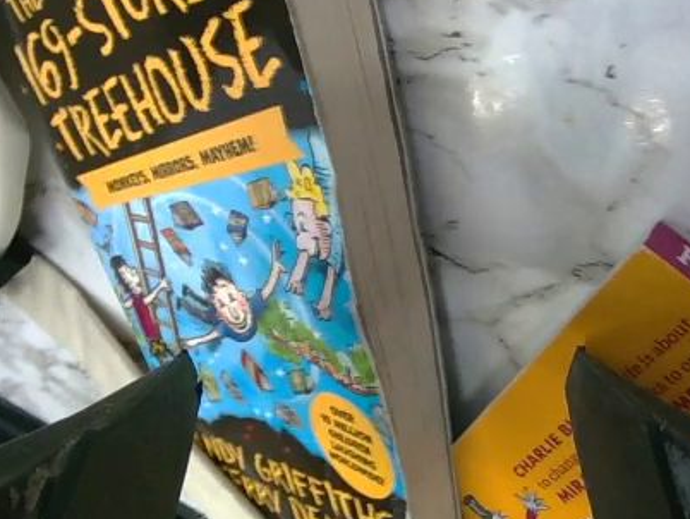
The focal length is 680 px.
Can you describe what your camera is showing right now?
Dark gripper fingers reach over a marbled surface where a colourful treehouse book lies near an orange-yellow book, with a few partly visible pale objects at the left edge.

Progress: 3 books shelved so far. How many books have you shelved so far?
3 books

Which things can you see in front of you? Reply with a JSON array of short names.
["illustrated treehouse book", "orange-yellow book", "marbled surface", "dark gripper fingers", "long beige object", "pale rounded object"]

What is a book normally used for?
Reading

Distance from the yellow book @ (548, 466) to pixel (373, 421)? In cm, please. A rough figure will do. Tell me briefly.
Just about 5 cm.

